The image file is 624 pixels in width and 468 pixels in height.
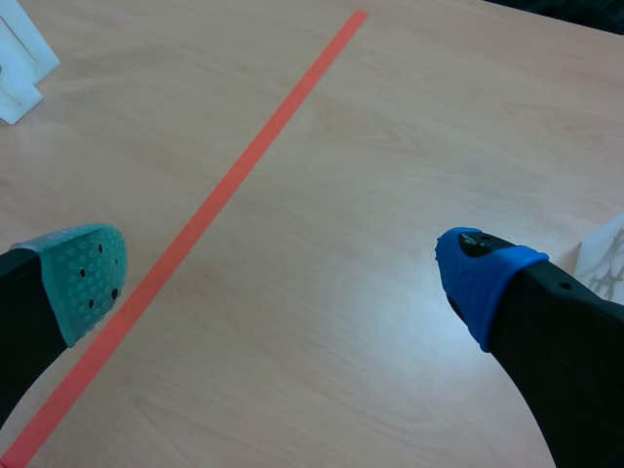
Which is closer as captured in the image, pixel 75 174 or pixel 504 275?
pixel 504 275

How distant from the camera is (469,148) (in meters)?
0.408

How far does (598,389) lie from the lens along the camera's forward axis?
6.3 centimetres

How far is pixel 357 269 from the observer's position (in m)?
0.345

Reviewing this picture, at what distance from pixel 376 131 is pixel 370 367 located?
0.250m

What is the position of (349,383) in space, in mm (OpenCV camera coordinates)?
(25, 119, 299)

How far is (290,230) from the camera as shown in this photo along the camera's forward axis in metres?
0.365

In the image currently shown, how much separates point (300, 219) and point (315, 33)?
288 mm

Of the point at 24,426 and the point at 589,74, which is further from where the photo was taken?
the point at 589,74

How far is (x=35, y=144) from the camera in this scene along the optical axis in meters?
0.419

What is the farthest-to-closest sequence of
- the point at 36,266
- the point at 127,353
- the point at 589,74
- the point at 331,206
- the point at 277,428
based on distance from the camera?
the point at 589,74, the point at 331,206, the point at 127,353, the point at 277,428, the point at 36,266

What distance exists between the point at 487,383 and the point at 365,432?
104 millimetres

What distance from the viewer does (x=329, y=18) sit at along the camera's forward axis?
20.54 inches

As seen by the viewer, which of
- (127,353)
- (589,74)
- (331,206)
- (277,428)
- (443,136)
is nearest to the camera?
(277,428)

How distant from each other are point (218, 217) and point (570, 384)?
33.7 centimetres

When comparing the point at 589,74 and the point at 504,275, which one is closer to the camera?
the point at 504,275

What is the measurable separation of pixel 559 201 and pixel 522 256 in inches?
13.80

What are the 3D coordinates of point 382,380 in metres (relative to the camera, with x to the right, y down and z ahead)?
(0.051, 0.117, 0.300)

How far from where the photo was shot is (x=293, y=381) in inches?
11.81

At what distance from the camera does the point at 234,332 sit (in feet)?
1.046

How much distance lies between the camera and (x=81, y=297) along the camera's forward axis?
0.315 feet

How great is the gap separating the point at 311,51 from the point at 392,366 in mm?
393

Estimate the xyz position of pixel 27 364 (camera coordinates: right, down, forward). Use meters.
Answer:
(-0.065, 0.029, 0.084)
